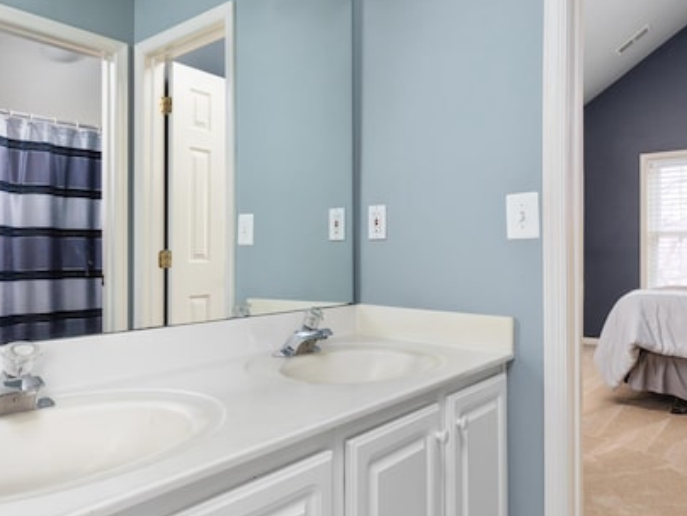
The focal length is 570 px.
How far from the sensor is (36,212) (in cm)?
113

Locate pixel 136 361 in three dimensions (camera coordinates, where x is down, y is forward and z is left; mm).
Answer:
(233, 1266, 468)

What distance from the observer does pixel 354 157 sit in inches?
76.4

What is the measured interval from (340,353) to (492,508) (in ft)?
1.86

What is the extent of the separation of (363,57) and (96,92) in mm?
982

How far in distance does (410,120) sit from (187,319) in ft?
3.07

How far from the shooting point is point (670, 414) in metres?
3.59

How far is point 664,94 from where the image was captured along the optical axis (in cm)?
595

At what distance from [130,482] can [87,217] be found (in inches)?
28.0

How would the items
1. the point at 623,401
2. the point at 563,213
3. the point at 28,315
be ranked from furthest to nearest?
1. the point at 623,401
2. the point at 563,213
3. the point at 28,315

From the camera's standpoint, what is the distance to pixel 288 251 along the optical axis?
68.7 inches

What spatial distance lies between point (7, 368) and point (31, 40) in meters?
0.65

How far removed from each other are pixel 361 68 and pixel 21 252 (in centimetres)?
125

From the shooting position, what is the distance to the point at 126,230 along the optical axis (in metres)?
1.30

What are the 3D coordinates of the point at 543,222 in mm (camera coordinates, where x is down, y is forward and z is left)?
(-97, 1537, -533)

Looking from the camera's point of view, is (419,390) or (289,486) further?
(419,390)

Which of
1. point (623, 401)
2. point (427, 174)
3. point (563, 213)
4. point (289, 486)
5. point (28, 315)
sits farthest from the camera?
point (623, 401)

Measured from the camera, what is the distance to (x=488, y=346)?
163 centimetres

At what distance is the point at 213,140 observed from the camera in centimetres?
151

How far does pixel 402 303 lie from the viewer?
1844mm

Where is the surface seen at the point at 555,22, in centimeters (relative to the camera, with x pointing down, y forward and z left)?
(-62, 150, -56)

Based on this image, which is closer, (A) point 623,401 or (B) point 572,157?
(B) point 572,157

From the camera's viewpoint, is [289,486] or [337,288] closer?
[289,486]
